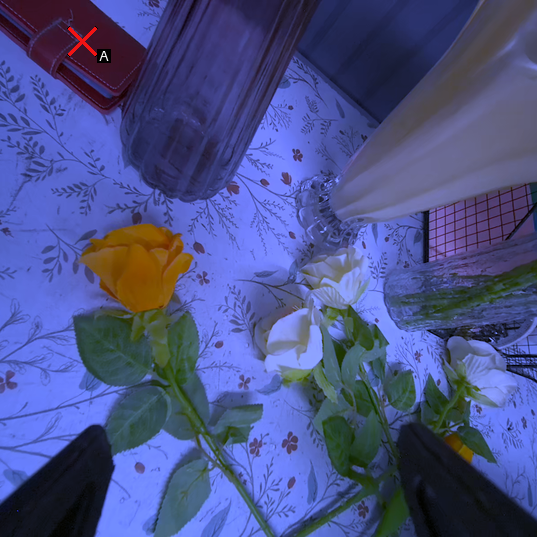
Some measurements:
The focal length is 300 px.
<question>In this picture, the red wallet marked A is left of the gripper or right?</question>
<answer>left</answer>
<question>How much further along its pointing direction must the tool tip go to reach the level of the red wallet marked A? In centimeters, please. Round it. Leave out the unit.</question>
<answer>23</answer>
